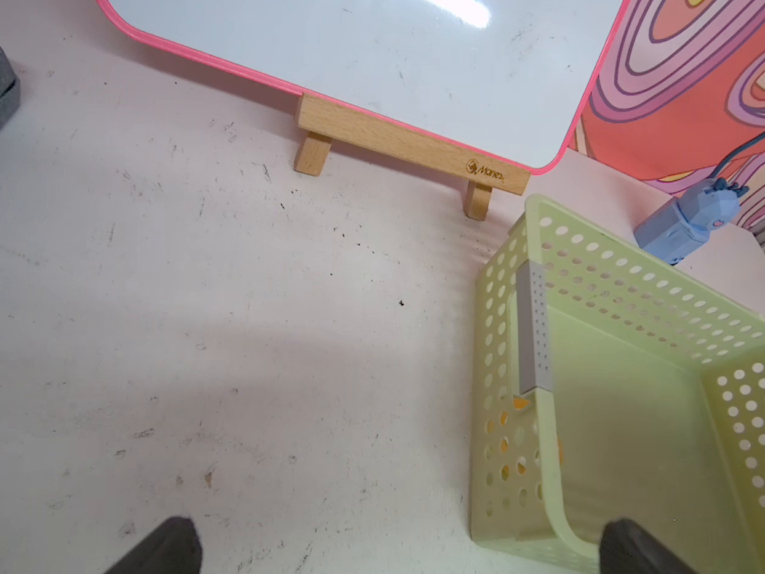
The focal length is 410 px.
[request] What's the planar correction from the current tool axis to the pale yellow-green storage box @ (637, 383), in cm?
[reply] Right by 21.0 cm / down by 13.3 cm.
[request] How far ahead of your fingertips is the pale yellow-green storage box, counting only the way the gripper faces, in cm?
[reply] 23.9 cm.
